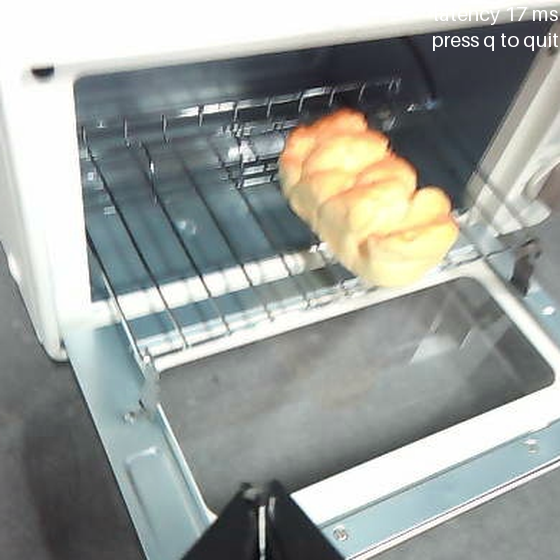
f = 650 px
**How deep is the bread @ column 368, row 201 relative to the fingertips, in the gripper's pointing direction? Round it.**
23 cm

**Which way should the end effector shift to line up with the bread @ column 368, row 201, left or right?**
right

